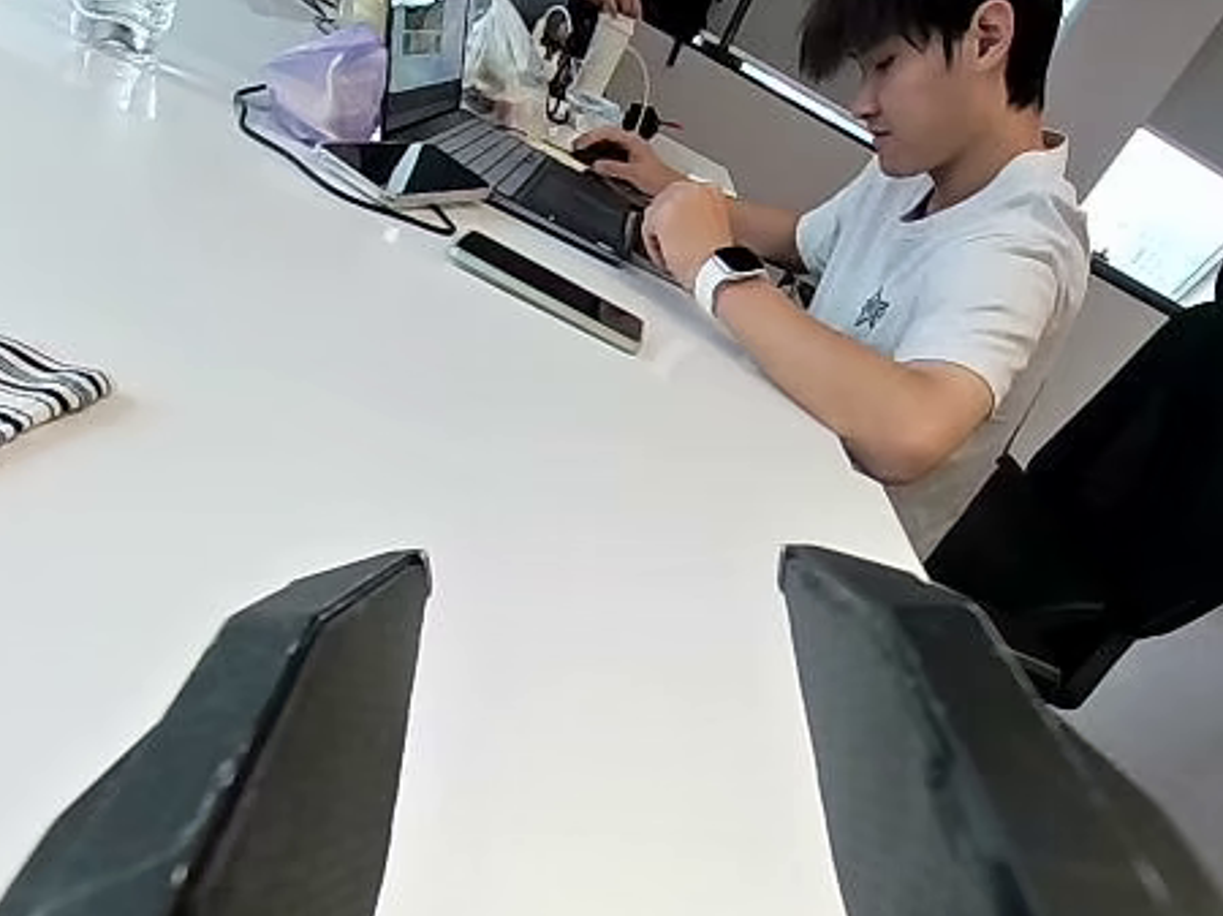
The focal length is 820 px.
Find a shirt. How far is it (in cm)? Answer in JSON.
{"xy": [974, 286], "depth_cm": 74.7}
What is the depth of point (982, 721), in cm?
6.2
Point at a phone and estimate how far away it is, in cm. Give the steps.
Position in the image: (476, 254)
Edges: (457, 245), (639, 336)
Span in the image = sqrt((639 - 457)^2 + (336 - 245)^2) = 203 px
True span: about 14.4 cm
Distance = focal length * true span / span in the image = 820 * 14.4 / 203 = 58.2 cm
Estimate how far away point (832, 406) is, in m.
0.671
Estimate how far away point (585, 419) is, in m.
0.472
